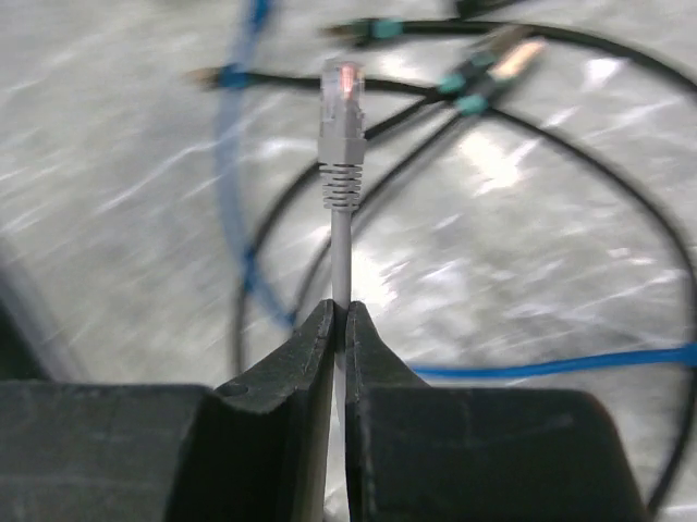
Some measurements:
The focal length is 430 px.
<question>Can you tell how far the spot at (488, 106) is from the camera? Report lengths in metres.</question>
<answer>0.221 m.</answer>
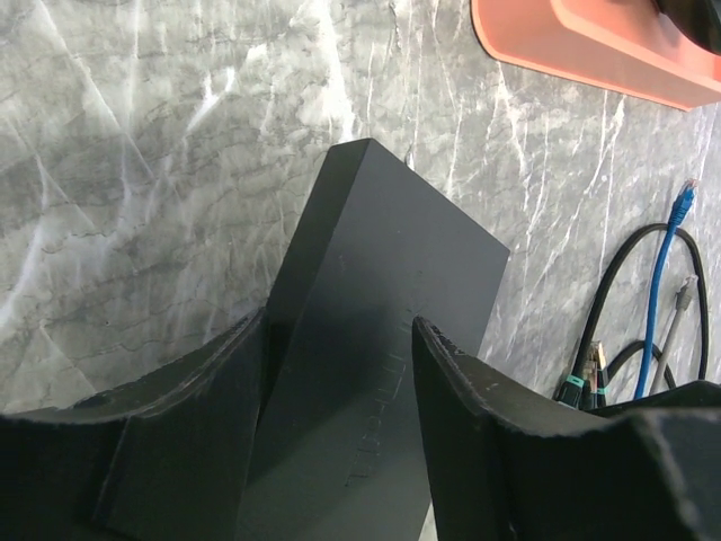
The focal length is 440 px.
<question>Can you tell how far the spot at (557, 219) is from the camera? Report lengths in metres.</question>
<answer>0.288 m.</answer>
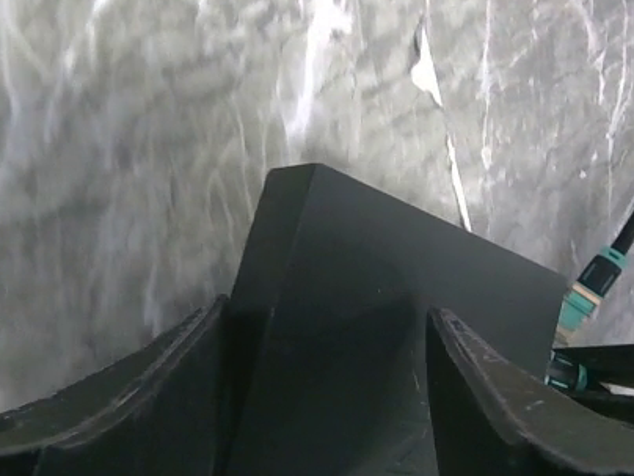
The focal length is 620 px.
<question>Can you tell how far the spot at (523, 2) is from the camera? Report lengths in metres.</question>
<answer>0.218 m.</answer>
